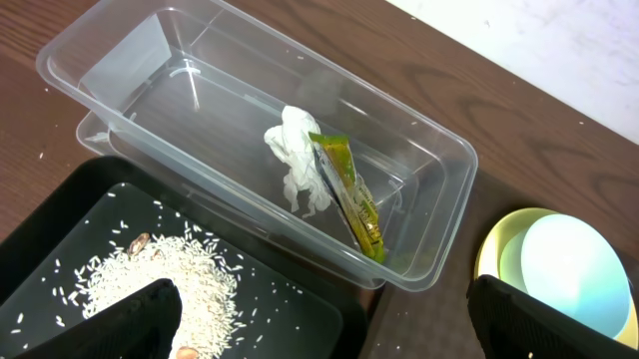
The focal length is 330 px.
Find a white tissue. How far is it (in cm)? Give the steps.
Location: (295, 159)
Edges: (282, 109), (320, 211)
Apparent size = sqrt((320 - 282)**2 + (211 - 109)**2) = 109 px
Actual size ~ 10.6 cm
Depth = focal length * actual size / apparent size = 330 * 10.6 / 109 = 32.1 cm
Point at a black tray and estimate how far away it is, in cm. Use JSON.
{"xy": [60, 208], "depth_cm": 26.9}
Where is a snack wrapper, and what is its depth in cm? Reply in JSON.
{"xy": [348, 194], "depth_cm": 29.8}
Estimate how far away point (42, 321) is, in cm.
25.2
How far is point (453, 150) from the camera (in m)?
0.27
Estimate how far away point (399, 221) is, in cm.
33.8
